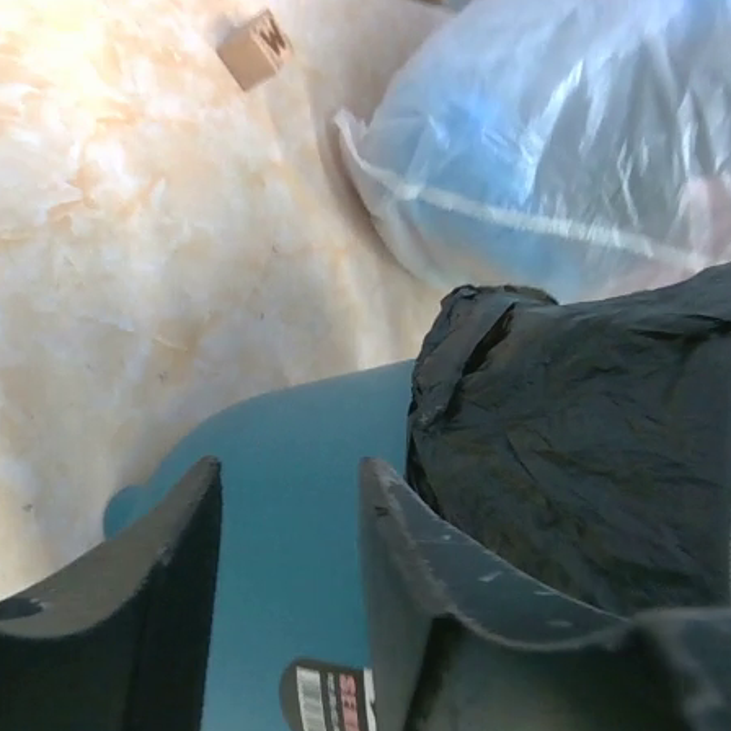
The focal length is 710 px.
State whether the white label near column 330, row 710 appears left or right of the gripper.
A. right B. left
=> A
Need depth of the white label near column 330, row 710 from the camera.
A. 20cm B. 55cm C. 33cm D. 13cm
=> A
